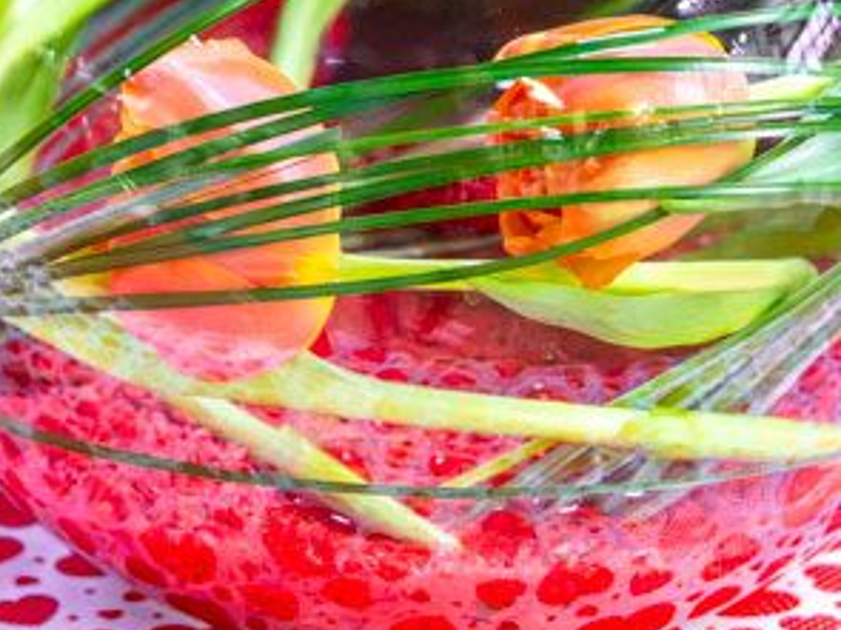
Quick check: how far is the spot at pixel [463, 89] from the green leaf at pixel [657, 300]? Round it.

7 centimeters

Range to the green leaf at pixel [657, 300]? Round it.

The camera is 94 centimeters from the green leaf at pixel [657, 300].

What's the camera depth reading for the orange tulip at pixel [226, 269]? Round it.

That's 92 centimeters.

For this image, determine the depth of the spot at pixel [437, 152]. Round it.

Its depth is about 92 centimeters.

